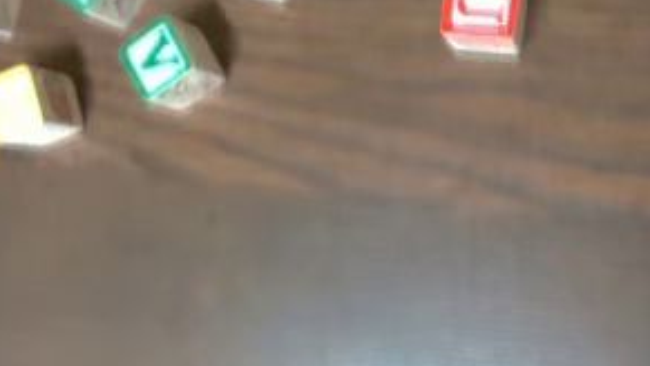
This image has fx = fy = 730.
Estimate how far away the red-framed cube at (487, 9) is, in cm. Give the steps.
Physical size: about 3.2 cm
Opposite edges: (442, 5), (522, 13)
Apparent size = sqrt((522 - 442)^2 + (13 - 5)^2) = 80 px
Distance = focal length * physical size / apparent size = 730 * 3.2 / 80 = 29.2 cm
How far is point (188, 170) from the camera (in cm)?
35.5
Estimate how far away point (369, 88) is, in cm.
33.3
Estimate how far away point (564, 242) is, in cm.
31.6
